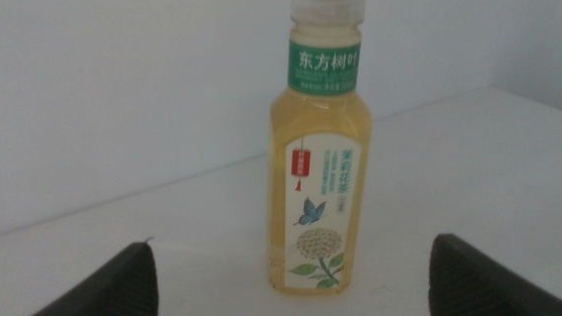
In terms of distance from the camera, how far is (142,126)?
39.5cm

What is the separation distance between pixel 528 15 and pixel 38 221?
67.6 centimetres

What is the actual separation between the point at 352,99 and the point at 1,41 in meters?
0.24

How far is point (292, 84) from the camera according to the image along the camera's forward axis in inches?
10.22

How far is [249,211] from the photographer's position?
1.304ft

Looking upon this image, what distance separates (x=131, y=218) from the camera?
1.258 ft

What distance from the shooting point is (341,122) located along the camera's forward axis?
9.88 inches

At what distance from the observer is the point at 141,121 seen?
0.39 m

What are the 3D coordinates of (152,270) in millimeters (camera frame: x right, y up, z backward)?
(-34, -30, -117)

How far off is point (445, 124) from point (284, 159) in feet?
1.22

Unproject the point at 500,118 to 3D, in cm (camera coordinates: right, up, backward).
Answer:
(28.7, 5.2, -59.2)

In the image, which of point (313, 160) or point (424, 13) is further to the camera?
point (424, 13)

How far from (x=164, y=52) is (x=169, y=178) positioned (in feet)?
0.41

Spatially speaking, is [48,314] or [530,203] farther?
[530,203]

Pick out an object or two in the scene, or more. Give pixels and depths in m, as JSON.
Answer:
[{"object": "tea bottle", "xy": [317, 152], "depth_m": 0.256}]

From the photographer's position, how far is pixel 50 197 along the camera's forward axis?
38.0 cm

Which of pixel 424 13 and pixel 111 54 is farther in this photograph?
pixel 424 13

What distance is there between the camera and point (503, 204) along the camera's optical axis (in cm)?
42.3
